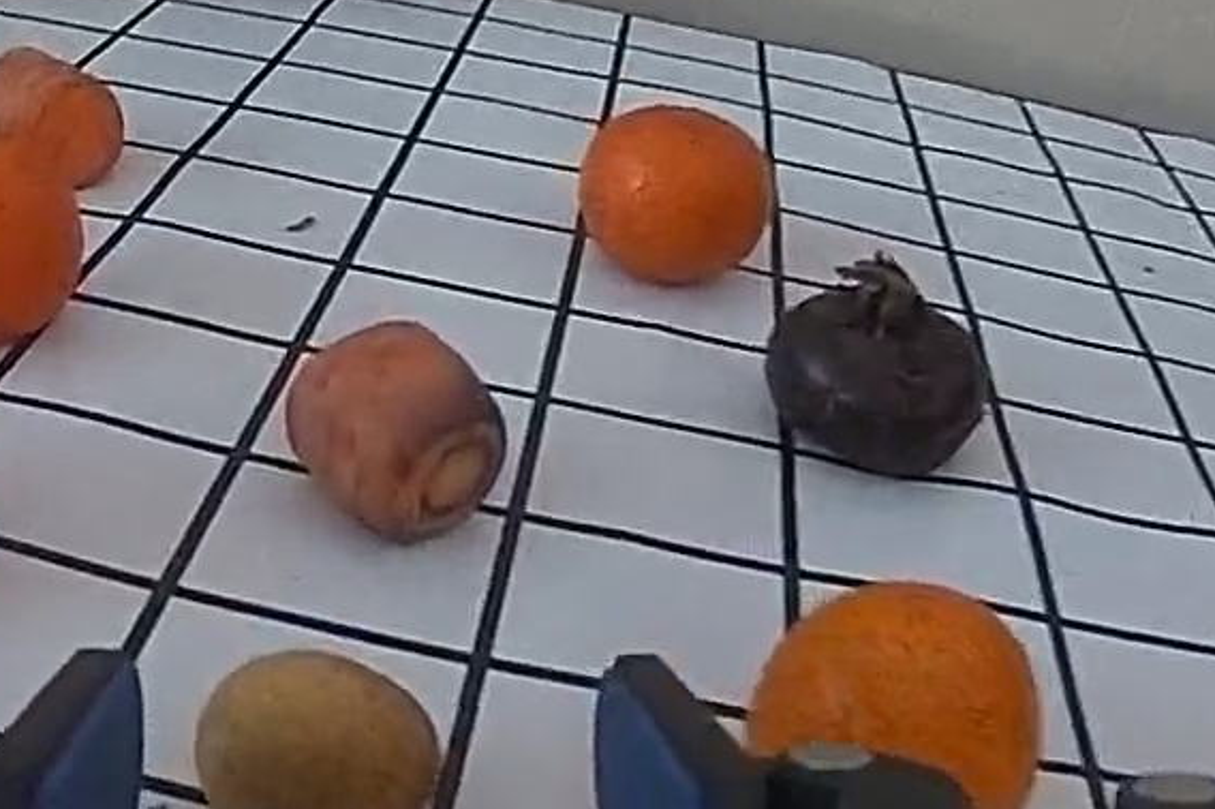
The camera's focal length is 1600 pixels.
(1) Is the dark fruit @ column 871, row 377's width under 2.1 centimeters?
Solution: no
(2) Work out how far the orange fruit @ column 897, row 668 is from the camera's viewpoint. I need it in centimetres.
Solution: 18.6 centimeters
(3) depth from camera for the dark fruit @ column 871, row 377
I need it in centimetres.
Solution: 28.8 centimeters
